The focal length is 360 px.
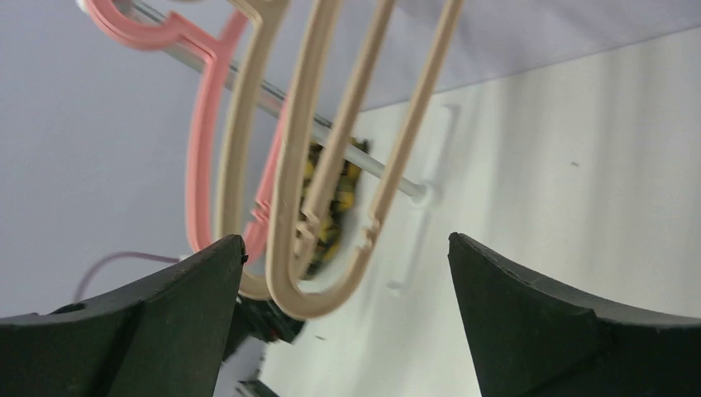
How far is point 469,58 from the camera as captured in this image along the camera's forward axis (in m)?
0.626

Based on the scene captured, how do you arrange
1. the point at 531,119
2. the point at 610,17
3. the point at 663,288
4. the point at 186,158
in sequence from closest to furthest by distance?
the point at 663,288
the point at 610,17
the point at 531,119
the point at 186,158

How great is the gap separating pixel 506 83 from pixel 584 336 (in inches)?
25.90

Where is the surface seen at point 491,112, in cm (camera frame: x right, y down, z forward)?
(25.4, -15.6, 63.4)

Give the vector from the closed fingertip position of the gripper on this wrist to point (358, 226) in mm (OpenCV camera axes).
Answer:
(22, 41, 633)

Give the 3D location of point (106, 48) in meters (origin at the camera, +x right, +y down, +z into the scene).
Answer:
(-0.488, -0.304, 0.712)

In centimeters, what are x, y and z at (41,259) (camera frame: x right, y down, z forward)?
(-56.6, 11.0, 65.3)

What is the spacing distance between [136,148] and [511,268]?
2.707ft

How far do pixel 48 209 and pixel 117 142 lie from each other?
0.174 meters

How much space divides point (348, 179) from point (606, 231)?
1.652 feet

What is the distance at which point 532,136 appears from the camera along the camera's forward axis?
0.562 metres

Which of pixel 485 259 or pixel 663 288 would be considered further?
pixel 663 288

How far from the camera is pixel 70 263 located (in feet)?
2.233

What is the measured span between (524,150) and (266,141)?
2.083 feet

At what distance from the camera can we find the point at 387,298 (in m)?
0.659

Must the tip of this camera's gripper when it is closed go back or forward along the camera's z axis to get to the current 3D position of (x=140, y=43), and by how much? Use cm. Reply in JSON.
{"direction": "forward", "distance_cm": 17.4}

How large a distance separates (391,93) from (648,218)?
536mm

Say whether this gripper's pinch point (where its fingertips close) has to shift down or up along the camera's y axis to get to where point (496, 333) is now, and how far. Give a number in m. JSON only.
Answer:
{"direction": "down", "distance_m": 0.021}

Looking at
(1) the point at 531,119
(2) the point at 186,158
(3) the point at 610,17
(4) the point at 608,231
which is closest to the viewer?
(4) the point at 608,231

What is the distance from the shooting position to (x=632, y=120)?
1.535ft

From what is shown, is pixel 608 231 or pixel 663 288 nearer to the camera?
pixel 663 288

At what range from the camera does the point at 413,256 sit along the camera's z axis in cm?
63.6

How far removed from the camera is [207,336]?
0.112m

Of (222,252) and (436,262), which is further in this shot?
(436,262)

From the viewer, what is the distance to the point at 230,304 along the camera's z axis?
134 millimetres

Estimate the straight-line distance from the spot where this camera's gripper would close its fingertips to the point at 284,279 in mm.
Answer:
129

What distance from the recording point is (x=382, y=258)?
0.701 meters
